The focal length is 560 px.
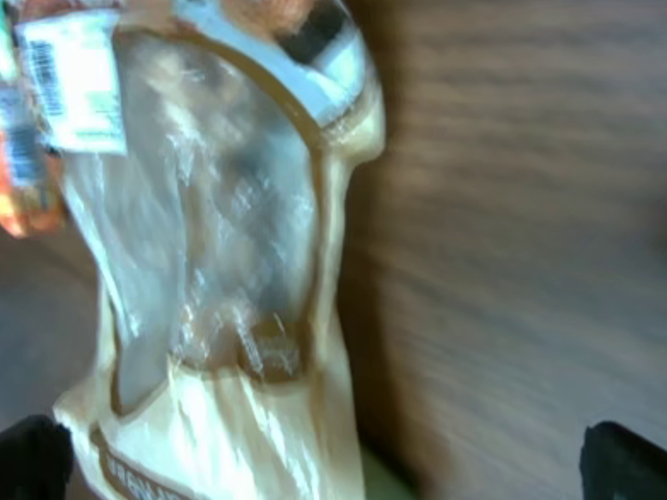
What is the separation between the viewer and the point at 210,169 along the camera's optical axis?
0.144m

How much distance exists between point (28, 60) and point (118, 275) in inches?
2.96

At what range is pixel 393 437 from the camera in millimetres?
182

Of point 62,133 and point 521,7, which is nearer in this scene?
point 521,7

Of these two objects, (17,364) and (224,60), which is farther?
(17,364)

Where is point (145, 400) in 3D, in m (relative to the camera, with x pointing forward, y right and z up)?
(0.174, -0.059, -0.047)

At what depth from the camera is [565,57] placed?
11.3 centimetres

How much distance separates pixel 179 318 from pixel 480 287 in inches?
3.36

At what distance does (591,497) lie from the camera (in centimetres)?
9.1

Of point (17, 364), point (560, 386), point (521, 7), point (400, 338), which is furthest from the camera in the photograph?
point (17, 364)

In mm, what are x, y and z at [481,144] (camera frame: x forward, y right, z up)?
(130, 35, 25)

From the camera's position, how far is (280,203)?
13.8cm

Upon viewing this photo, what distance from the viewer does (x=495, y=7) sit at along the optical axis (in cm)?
11.8

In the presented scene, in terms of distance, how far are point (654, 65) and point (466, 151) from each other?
4.3 centimetres

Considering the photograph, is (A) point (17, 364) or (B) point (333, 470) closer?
(B) point (333, 470)

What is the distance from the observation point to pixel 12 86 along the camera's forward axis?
0.226m

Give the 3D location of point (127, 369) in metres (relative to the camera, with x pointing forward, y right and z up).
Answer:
(0.189, -0.070, -0.041)

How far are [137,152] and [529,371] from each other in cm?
12.3

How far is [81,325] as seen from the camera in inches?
12.05

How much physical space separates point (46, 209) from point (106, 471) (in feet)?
0.432

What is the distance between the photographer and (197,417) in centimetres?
15.6

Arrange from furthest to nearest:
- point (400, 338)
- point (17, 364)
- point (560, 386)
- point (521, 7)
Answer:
point (17, 364) > point (400, 338) > point (560, 386) > point (521, 7)

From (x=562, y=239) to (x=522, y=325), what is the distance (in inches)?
1.00
